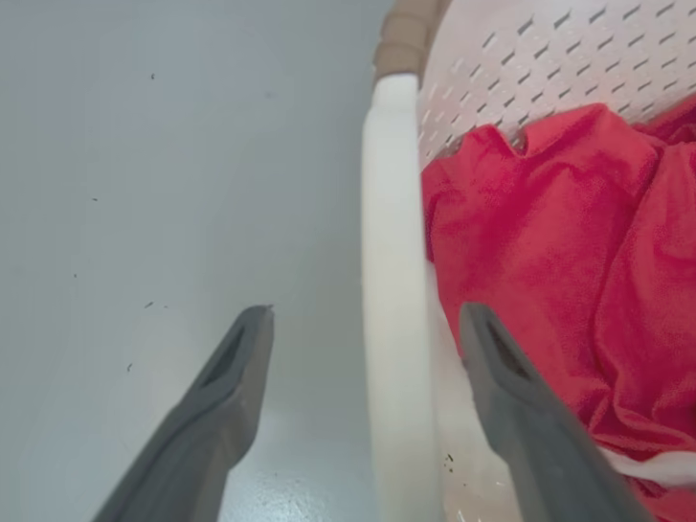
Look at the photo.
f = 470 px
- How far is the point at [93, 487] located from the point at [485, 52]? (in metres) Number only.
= 0.266
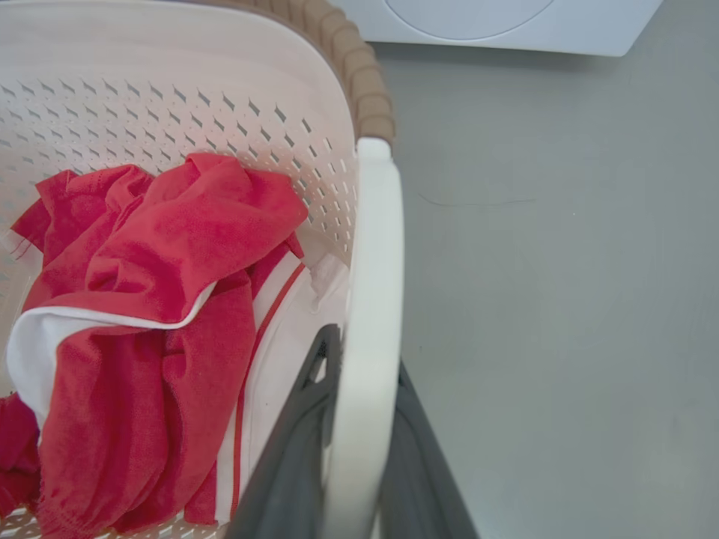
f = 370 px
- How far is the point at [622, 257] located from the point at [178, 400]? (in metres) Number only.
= 0.254
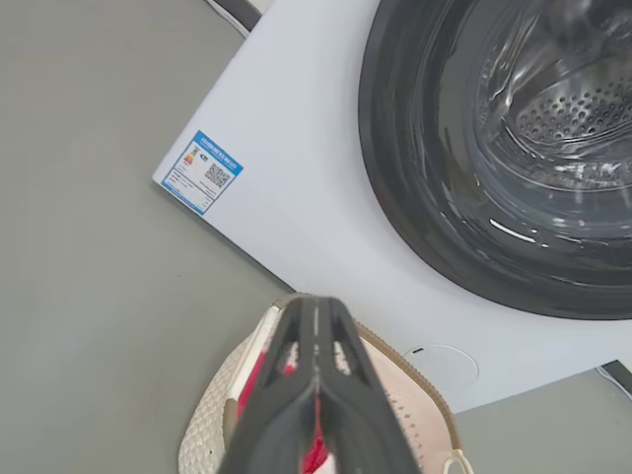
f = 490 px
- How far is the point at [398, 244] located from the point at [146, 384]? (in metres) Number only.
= 0.345
